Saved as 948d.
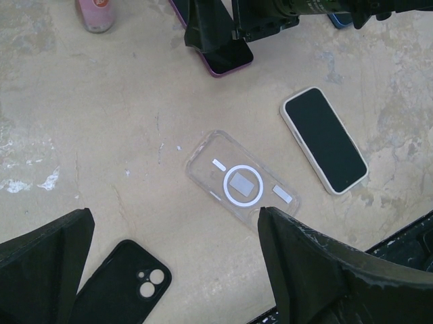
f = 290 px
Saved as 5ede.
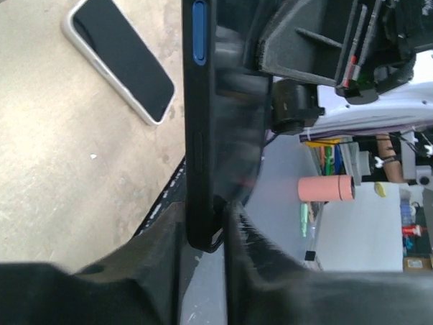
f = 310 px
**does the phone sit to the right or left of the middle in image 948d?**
right

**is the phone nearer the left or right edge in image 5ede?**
left

